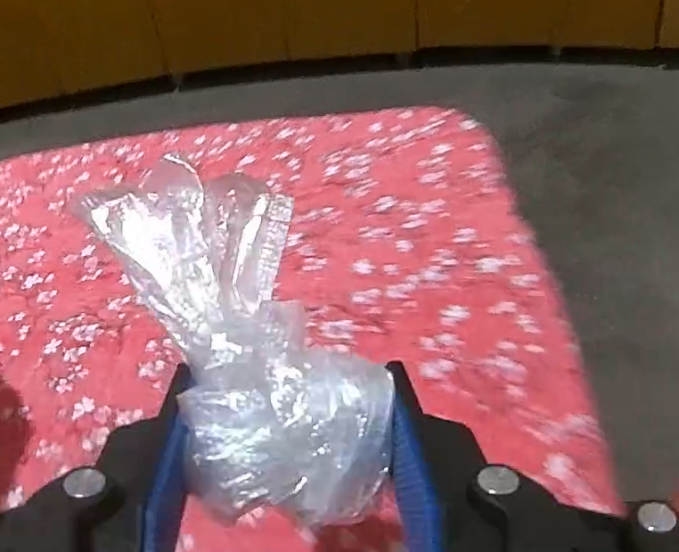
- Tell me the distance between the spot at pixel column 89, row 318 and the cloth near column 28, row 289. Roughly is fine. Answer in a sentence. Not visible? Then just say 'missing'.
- It's about 6 cm.
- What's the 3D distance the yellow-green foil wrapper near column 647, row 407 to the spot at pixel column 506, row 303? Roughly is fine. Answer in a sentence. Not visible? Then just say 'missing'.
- missing
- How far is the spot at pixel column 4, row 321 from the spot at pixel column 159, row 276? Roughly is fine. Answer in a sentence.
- It's about 23 cm.
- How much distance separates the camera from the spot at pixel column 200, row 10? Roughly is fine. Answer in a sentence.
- I'd say 140 cm.
